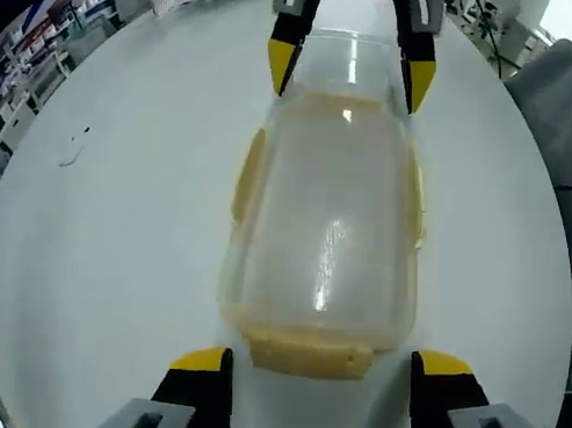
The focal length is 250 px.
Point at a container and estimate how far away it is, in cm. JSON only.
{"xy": [318, 284], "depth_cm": 13.6}
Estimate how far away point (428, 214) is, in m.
0.155
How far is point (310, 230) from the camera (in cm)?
14.7
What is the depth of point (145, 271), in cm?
13.4
